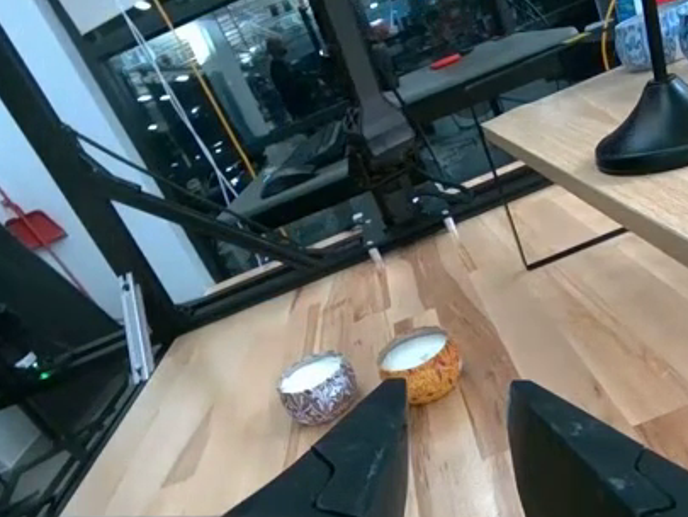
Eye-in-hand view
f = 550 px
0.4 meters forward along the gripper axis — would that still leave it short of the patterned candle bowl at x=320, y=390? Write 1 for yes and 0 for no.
0
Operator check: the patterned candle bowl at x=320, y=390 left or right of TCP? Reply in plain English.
Relative to the gripper, the patterned candle bowl at x=320, y=390 is on the left.
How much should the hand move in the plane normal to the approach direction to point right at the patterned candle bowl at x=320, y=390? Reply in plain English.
Aligning the claw with the patterned candle bowl at x=320, y=390 in the end effector's frame takes 0.086 meters to the left and 0.155 meters down.
